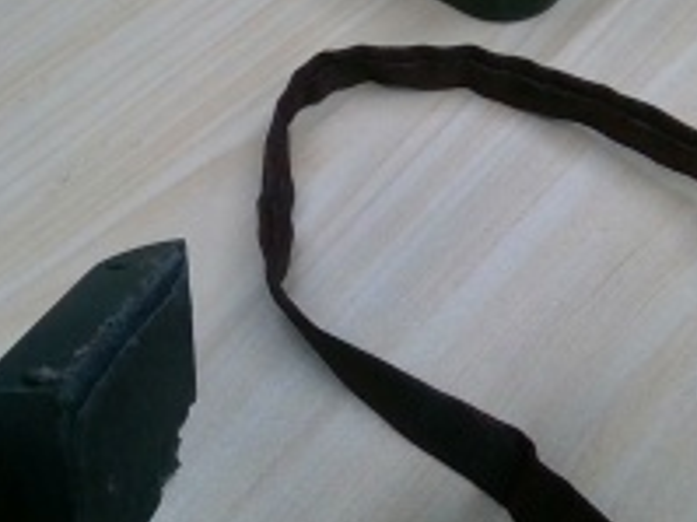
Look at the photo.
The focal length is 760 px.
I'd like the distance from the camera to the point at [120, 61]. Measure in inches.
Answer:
I'd say 8.6 inches.
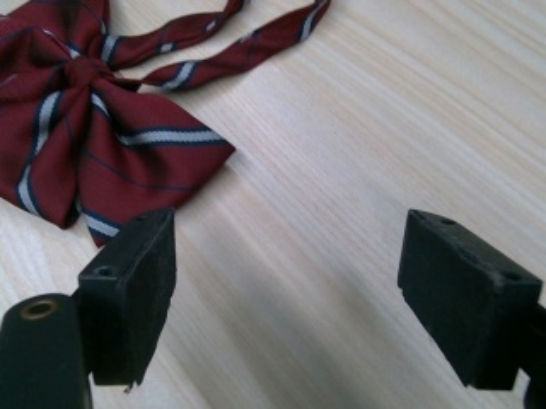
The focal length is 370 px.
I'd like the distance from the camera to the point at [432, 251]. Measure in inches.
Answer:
I'd say 3.3 inches.
